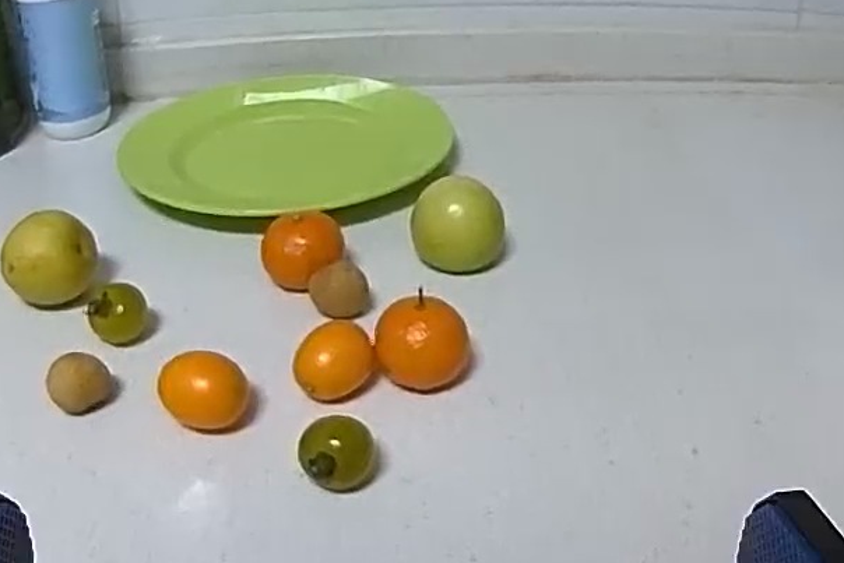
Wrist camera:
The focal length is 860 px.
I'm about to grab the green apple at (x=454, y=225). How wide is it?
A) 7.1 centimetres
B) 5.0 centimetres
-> B)
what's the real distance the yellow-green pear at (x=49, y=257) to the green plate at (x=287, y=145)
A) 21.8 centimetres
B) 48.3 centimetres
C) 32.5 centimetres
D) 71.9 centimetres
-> A)
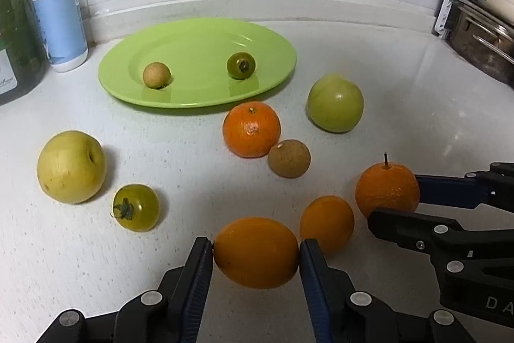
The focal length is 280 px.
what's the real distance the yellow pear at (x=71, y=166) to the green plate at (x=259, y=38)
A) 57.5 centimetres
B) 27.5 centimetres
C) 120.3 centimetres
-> B)
